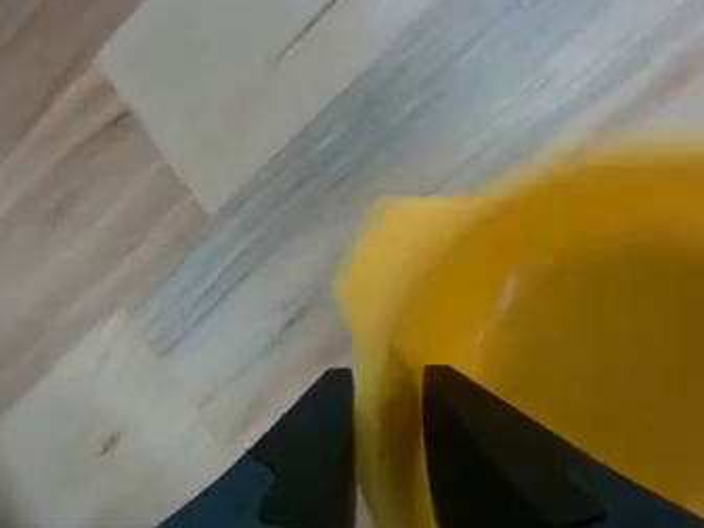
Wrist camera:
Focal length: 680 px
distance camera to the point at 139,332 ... 135 mm.
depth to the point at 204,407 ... 133 mm.
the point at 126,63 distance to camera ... 134 mm.
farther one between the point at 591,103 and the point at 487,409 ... The point at 591,103.
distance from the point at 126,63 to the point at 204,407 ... 70 mm.
